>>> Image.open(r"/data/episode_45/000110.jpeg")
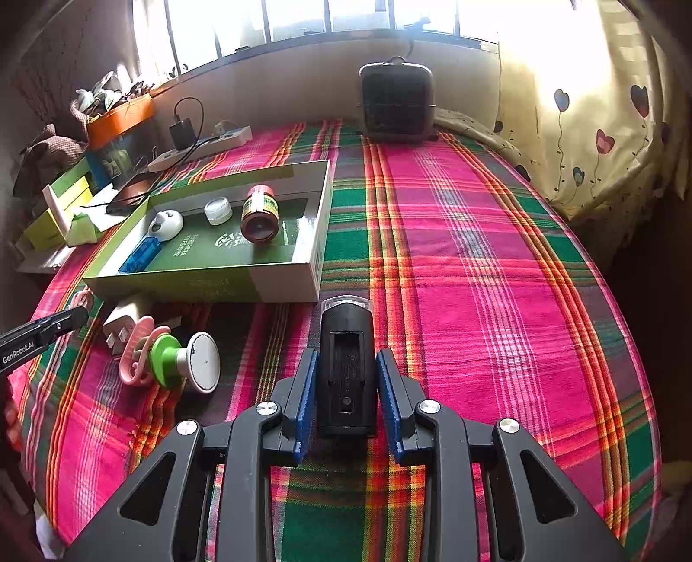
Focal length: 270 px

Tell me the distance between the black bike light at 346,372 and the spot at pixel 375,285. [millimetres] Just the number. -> 81
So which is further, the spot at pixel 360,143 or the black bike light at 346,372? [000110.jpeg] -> spot at pixel 360,143
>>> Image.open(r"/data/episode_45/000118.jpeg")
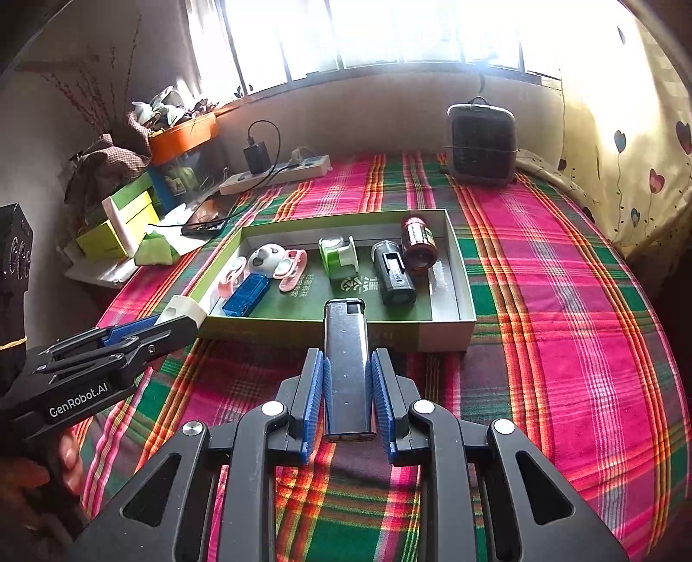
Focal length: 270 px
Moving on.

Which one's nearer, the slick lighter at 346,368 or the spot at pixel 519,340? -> slick lighter at 346,368
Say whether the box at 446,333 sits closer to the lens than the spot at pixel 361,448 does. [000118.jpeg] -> no
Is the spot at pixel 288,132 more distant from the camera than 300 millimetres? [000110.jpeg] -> yes
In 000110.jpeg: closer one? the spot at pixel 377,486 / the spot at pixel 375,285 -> spot at pixel 377,486
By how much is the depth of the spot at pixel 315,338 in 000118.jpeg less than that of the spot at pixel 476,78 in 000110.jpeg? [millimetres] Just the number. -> 199
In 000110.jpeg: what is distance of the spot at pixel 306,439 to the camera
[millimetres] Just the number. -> 78
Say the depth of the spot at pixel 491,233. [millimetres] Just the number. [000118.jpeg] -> 270
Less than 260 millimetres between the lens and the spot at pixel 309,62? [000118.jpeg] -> no
